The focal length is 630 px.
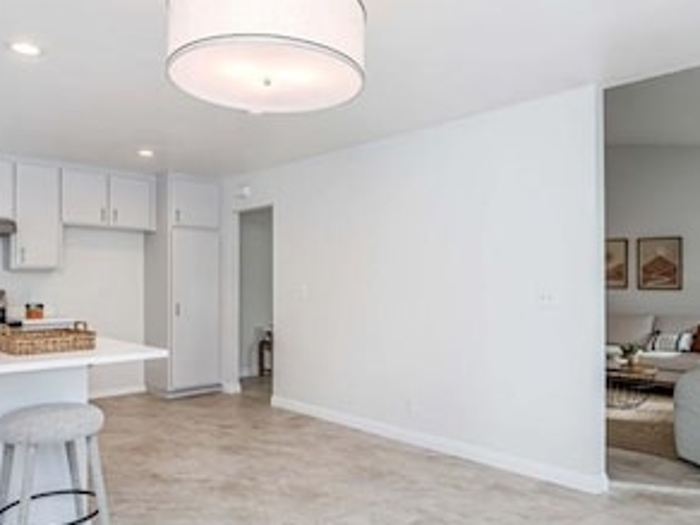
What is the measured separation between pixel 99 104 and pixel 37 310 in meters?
2.42

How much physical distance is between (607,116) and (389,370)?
3186 mm

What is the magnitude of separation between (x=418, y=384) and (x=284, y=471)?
4.07 ft

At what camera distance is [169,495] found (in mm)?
3471

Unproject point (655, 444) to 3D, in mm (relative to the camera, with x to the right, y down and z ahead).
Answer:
(2242, 1343, 4573)

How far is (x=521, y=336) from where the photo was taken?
401 centimetres

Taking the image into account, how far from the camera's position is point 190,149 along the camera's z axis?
5.29 metres

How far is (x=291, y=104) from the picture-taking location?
80.3 inches

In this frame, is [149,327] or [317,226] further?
[149,327]

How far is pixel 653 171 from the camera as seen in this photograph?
7.52 metres

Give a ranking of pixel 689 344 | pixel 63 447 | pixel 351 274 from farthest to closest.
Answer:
1. pixel 689 344
2. pixel 351 274
3. pixel 63 447

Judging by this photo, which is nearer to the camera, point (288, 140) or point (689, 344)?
point (288, 140)

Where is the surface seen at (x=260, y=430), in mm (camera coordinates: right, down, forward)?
(-721, 1350, 4979)

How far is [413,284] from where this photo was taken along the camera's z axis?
472 cm

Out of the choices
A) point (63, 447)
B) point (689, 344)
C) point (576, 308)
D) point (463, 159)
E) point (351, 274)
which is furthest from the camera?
point (689, 344)

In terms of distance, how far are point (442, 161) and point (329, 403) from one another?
2280mm

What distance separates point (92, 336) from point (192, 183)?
12.6 feet

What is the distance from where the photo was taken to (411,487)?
11.9 ft

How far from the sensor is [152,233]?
6.61 m

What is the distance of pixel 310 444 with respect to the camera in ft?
15.0

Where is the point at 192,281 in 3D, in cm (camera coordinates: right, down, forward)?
(-162, 21, 644)

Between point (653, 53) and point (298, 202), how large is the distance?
327 cm

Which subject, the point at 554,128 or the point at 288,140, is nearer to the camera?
the point at 554,128
